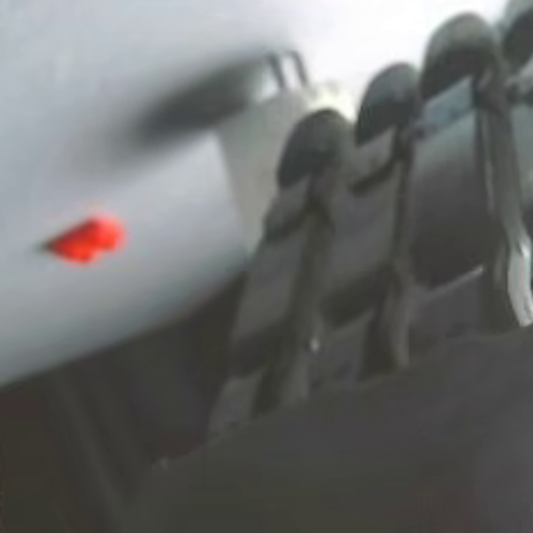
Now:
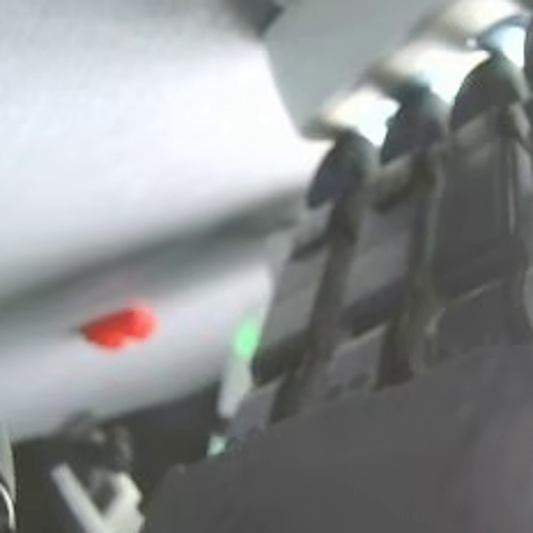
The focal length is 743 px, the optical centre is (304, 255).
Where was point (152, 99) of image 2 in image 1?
out of view
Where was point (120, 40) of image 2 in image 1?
out of view
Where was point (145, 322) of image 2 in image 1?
[112, 231]
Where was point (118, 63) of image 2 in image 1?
out of view
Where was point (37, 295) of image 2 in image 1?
out of view
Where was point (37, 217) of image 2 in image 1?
out of view
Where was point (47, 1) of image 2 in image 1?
out of view
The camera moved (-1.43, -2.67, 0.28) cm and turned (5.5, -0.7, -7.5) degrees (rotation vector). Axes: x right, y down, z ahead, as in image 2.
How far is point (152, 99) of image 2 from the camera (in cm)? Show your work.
Match in image 1: out of view, so can't triangulate
Depth ≈ 21.0 cm
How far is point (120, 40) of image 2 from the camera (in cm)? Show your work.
Match in image 1: out of view, so can't triangulate
Depth ≈ 17.8 cm
